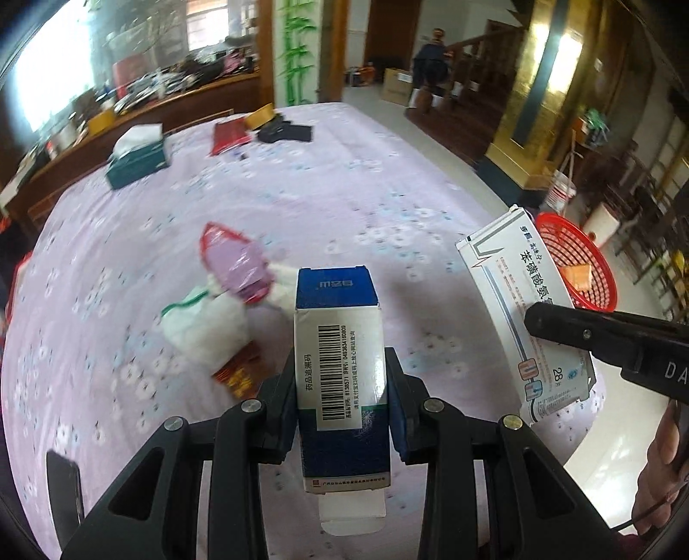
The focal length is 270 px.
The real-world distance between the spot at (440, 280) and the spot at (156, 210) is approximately 42.4cm.
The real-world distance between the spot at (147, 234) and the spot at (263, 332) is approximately 24.9cm.
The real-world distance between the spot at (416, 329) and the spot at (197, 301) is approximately 21.3cm.
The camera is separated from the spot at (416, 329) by 24.9cm.
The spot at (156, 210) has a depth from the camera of 33.3cm.
